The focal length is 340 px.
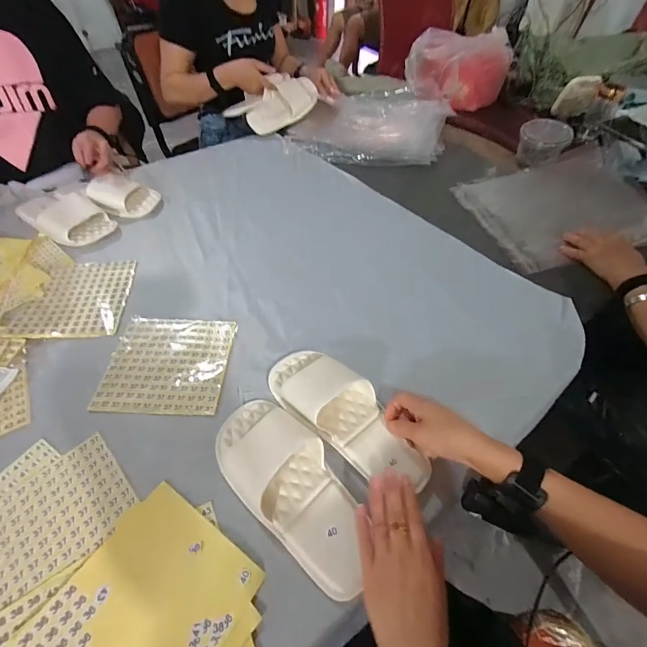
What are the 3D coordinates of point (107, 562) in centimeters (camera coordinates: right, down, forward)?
(-22.3, 24.6, 35.5)

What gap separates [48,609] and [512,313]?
2.167 feet

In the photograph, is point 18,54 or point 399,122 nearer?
point 18,54

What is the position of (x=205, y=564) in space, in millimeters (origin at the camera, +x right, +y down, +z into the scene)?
(-122, 249, 357)

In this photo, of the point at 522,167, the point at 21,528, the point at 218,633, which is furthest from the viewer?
the point at 522,167

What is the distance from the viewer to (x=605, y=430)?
2.166ft

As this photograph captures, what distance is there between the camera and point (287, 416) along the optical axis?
42.9 centimetres

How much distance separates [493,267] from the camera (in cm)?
64.2

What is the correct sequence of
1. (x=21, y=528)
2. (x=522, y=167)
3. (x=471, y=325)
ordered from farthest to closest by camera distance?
(x=522, y=167) → (x=471, y=325) → (x=21, y=528)

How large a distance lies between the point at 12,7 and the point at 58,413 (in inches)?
40.94

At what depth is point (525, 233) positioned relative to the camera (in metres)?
0.728

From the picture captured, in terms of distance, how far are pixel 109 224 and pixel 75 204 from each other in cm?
7.7

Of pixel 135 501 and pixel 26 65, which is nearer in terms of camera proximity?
pixel 135 501

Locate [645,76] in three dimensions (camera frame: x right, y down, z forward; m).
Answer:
(1.010, -0.773, 1.079)

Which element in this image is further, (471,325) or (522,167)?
(522,167)

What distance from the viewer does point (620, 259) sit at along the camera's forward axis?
616mm

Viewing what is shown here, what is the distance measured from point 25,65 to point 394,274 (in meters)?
0.882

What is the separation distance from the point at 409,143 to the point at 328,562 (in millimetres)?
950

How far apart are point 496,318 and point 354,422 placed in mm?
284

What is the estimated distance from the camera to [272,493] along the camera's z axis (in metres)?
0.390

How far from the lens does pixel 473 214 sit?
0.758 metres

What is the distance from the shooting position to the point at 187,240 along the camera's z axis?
0.689 metres

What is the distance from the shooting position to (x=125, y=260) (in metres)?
0.646
